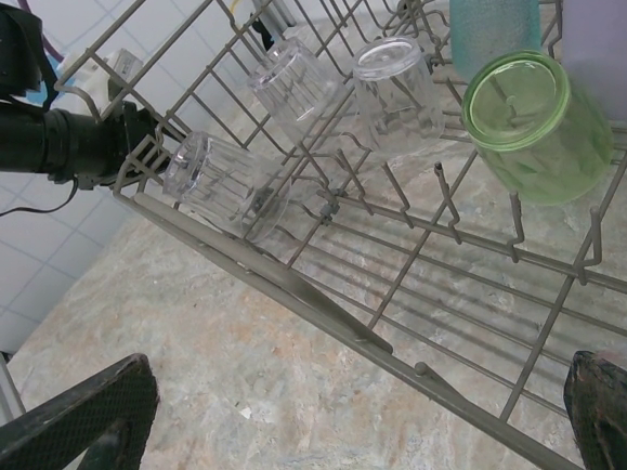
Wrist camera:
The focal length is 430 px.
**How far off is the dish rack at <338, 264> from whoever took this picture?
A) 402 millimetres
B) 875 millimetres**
A) 402 millimetres

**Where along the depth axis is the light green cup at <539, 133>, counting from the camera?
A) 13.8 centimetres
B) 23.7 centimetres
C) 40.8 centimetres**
B) 23.7 centimetres

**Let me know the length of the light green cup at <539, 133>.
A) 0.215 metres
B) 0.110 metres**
B) 0.110 metres

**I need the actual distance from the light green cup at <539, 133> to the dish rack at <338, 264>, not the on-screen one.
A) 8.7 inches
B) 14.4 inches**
A) 8.7 inches

